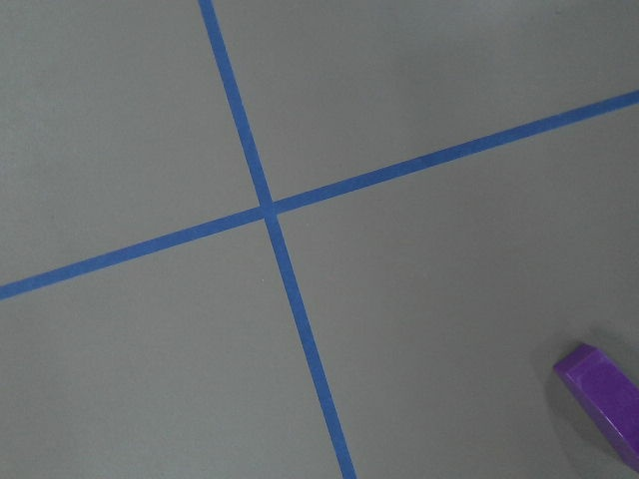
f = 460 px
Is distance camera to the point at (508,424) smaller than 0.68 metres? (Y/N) Y
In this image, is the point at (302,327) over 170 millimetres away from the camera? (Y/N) Y
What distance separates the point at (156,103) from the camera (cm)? It's 35.9 centimetres away.
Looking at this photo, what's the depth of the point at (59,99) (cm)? It's 35.9 centimetres away.
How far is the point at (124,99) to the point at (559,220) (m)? That's roughly 0.350 metres.
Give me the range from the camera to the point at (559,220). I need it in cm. Roughly 36.0 centimetres from the viewpoint.
